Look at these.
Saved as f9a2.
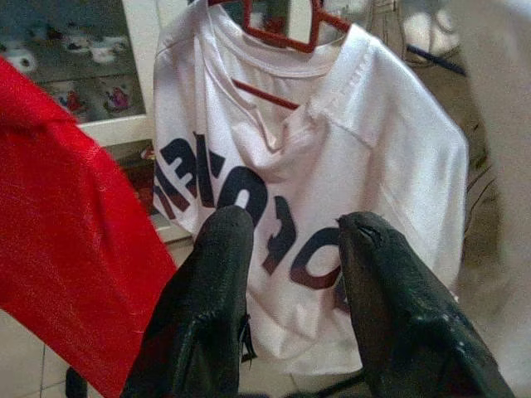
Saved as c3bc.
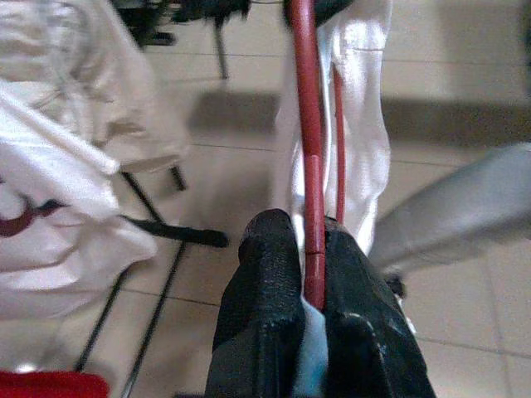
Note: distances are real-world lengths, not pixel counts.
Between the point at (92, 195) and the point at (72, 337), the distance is 65cm.
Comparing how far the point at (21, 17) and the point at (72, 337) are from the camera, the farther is the point at (72, 337).
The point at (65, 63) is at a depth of 47cm.
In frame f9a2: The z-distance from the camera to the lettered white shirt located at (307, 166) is 33cm.
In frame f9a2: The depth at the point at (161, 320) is 6cm.
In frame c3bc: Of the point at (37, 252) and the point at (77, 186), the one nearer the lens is the point at (77, 186).
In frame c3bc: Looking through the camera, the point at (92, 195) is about 44cm away.
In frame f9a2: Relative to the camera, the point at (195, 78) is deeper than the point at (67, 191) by 18cm.
